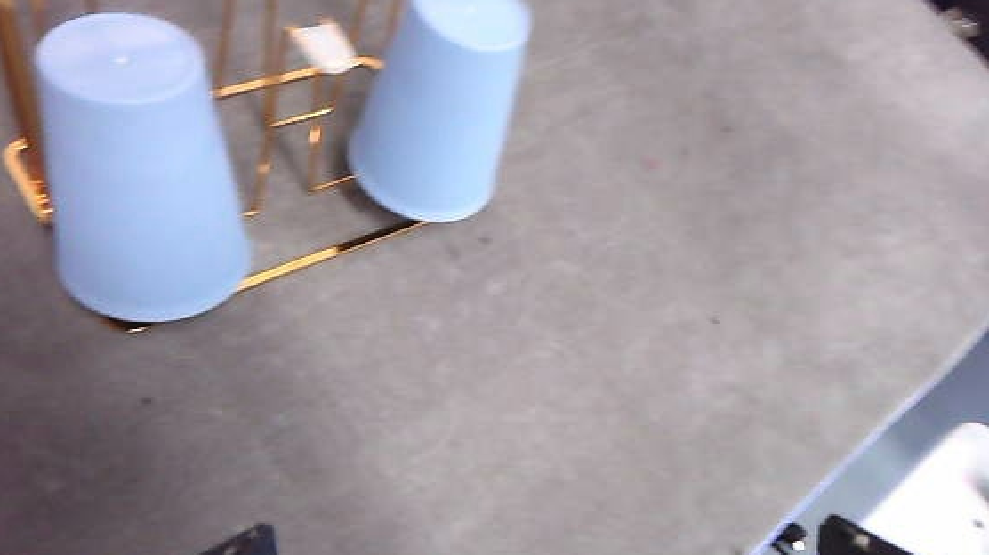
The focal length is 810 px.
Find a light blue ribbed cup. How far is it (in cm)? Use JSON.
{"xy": [153, 248], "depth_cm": 34.0}
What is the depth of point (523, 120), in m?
0.572
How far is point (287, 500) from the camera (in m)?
0.399
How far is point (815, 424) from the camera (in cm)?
53.6
